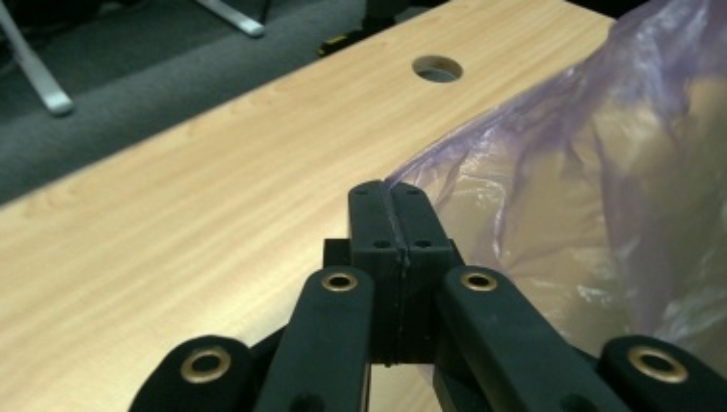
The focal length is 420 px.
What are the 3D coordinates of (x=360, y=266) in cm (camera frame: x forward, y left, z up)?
(8.5, 0.1, -1.2)

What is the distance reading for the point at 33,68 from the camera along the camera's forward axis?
1.404 m

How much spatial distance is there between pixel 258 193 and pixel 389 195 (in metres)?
0.191

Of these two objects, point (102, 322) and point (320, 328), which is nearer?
point (320, 328)

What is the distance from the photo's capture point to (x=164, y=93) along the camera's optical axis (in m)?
1.423

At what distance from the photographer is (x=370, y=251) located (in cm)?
8.4

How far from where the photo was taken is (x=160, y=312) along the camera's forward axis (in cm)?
22.8

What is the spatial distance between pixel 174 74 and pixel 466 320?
1.672 m

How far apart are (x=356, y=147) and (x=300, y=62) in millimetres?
1401

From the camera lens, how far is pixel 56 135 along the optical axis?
125.0 cm

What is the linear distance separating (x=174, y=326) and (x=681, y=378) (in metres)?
0.226

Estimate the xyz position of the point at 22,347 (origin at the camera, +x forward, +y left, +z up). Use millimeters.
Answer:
(211, 179, -74)

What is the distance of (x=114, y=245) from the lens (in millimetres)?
255

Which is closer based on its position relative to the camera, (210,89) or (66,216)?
(66,216)

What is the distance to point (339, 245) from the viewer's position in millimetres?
98

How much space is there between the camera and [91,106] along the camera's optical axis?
1350 mm

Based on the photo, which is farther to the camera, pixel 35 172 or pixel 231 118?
pixel 35 172
